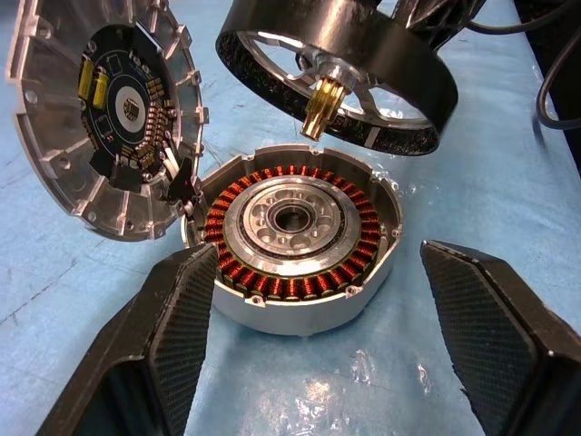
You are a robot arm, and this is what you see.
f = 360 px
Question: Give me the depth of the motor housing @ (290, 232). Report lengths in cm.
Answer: Close to 15 cm.

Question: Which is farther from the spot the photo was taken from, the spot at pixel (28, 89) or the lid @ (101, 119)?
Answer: The lid @ (101, 119), I'd say.

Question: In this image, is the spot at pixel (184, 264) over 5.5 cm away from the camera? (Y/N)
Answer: Y

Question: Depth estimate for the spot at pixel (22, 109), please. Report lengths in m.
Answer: Its depth is about 0.08 m.

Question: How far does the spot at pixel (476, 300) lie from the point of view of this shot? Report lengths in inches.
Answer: Approximately 3 in.

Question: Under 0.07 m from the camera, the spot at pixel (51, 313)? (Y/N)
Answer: N

